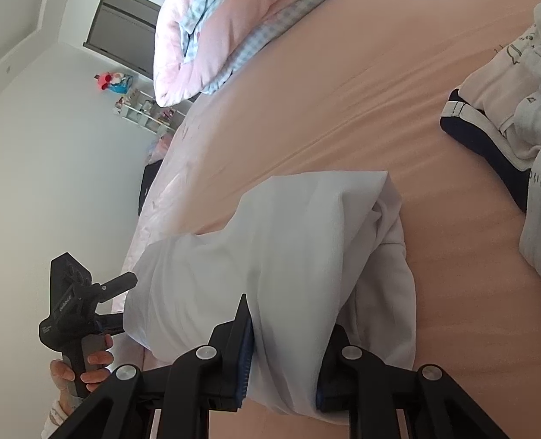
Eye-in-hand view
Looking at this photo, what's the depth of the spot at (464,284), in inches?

The distance from the camera to the spot at (464,284) is 3.3 in.

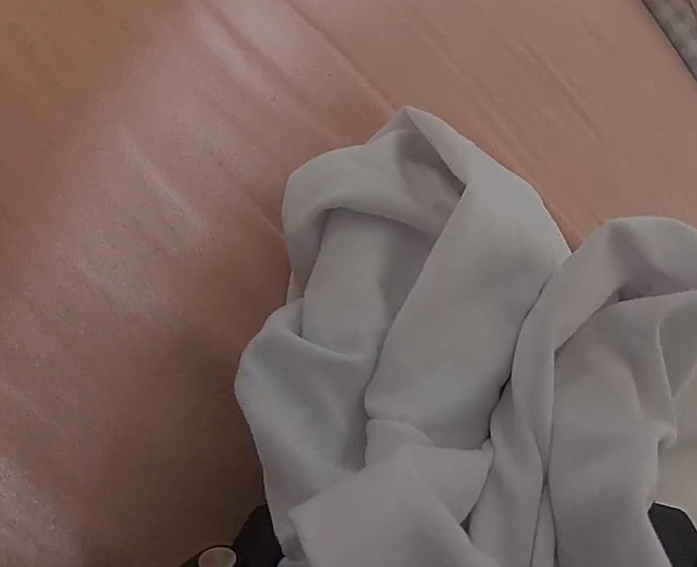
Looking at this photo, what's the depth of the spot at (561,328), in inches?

The distance from the camera to the spot at (561,328) is 3.5 in.

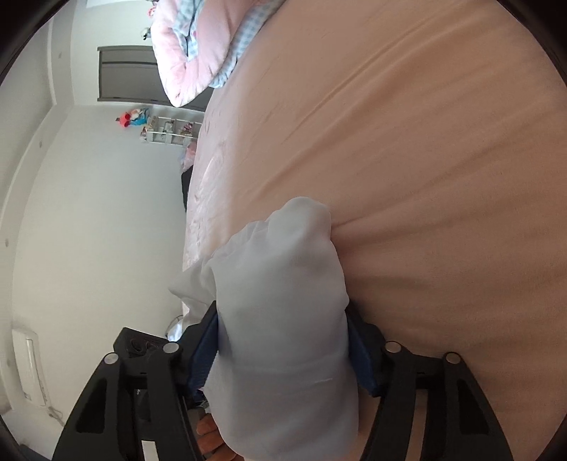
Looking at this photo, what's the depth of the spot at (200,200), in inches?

The distance from the camera to the spot at (200,200) is 22.4 in.

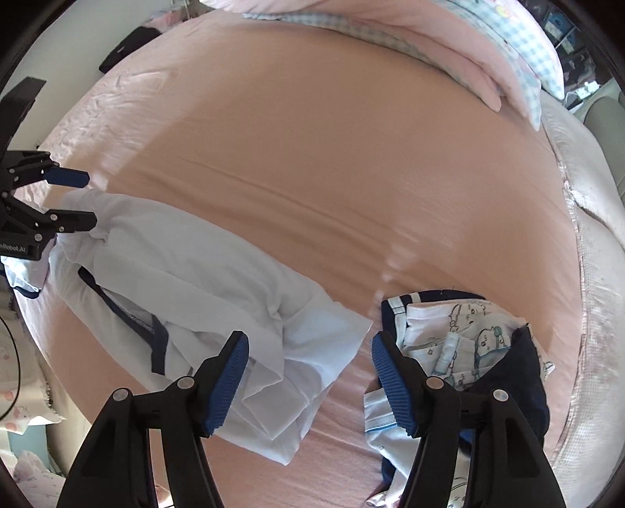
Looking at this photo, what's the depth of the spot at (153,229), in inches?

The distance from the camera to the spot at (153,229) is 8.7 in.

